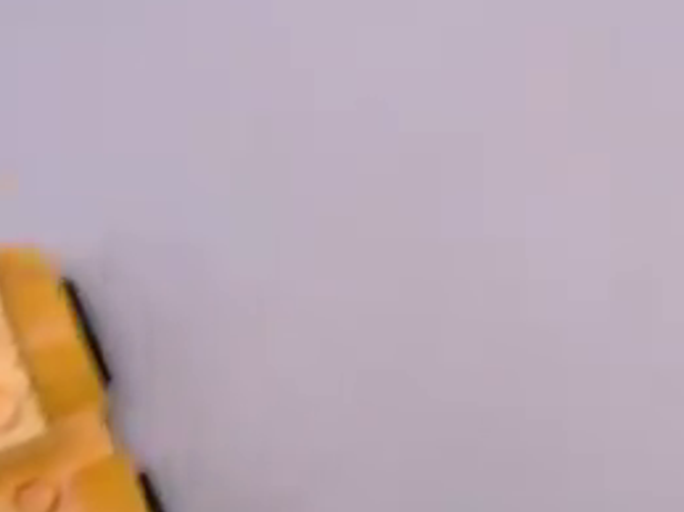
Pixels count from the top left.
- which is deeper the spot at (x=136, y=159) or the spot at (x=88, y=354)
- The spot at (x=136, y=159)
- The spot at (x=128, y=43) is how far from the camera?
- 0.291m
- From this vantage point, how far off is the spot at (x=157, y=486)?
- 0.253m
